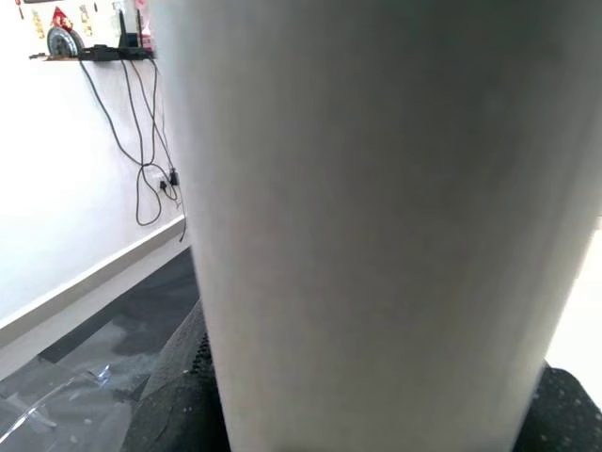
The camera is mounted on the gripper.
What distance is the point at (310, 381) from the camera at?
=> About 6.1 centimeters from the camera.
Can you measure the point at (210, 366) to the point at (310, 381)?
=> 1.9 centimeters or so.
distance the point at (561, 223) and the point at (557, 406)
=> 3.6 centimeters
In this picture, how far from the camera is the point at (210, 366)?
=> Maybe 6.9 centimeters.
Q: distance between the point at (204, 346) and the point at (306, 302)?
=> Around 2.5 centimeters, point to point.
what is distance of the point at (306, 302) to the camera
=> It's about 5.6 centimeters away.
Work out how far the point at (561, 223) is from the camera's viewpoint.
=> Estimated at 5.2 centimeters.
